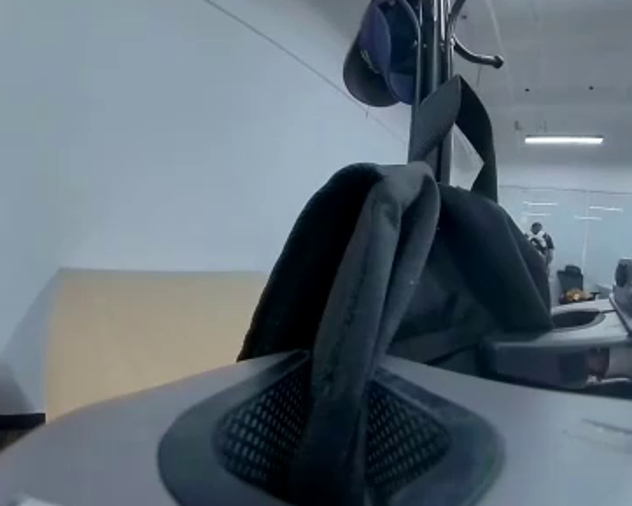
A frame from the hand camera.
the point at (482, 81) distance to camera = 309 cm.
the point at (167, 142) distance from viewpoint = 104 cm.
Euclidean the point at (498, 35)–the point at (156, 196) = 297 cm.
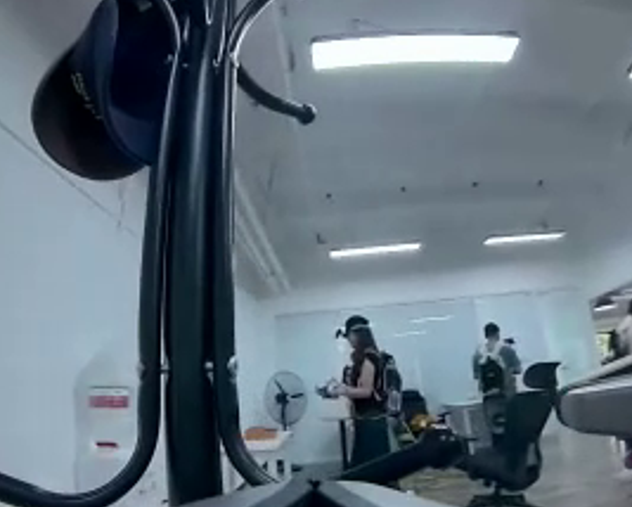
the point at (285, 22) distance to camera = 248 cm.
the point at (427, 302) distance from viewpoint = 507 cm.
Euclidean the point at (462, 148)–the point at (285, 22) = 245 cm.
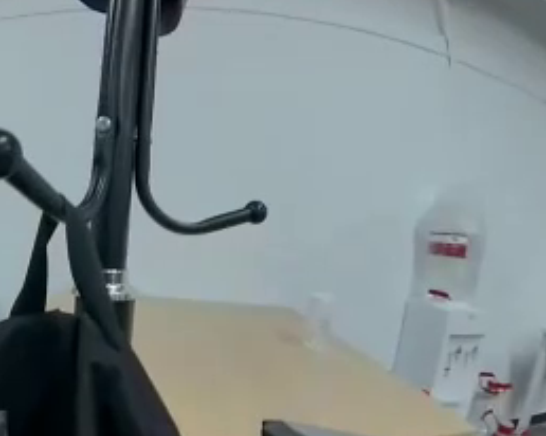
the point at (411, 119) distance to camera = 172 cm.
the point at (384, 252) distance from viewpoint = 163 cm.
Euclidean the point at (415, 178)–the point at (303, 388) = 137 cm.
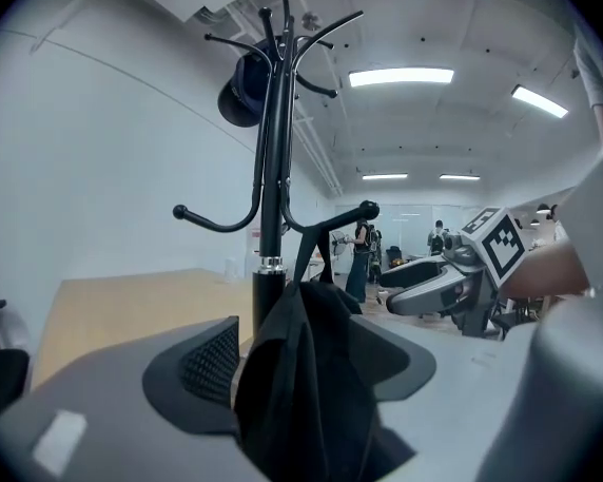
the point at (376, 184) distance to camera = 460 cm.
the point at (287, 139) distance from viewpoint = 22 cm.
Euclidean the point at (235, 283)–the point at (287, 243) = 181 cm.
